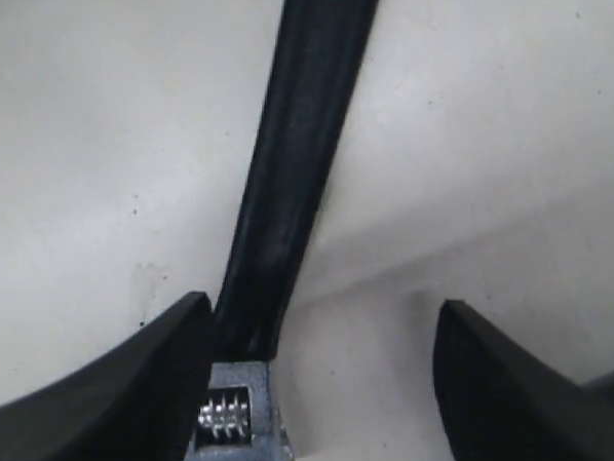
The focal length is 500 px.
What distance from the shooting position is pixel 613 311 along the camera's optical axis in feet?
0.470

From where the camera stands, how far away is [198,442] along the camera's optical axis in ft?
0.444

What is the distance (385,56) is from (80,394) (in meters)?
0.110

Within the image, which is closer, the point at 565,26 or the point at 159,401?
the point at 159,401

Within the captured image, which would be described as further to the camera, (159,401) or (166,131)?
(166,131)

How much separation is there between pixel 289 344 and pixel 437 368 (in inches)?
1.88

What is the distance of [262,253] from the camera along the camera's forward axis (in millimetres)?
141

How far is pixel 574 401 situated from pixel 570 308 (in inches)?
3.01

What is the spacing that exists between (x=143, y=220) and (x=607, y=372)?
139 millimetres

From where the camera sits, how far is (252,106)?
0.142 m

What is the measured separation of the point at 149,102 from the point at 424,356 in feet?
0.352

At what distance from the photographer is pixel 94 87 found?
14.4cm

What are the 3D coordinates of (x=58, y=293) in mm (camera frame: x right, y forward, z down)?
(-73, 151, 18)

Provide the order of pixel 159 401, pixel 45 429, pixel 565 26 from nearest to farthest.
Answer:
pixel 45 429 < pixel 159 401 < pixel 565 26

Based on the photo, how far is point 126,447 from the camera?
73 millimetres

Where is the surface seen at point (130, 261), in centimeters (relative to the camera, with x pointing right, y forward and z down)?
(-5.1, 14.9, 0.9)

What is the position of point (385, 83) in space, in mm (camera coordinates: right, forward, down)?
(22, 139, -41)

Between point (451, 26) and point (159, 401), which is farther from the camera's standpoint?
point (451, 26)

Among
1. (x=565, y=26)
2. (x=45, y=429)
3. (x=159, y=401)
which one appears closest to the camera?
(x=45, y=429)

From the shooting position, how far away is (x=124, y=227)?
0.486 feet

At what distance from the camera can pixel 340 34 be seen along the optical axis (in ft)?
0.432

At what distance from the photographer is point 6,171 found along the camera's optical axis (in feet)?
0.486

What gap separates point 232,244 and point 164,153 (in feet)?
0.107
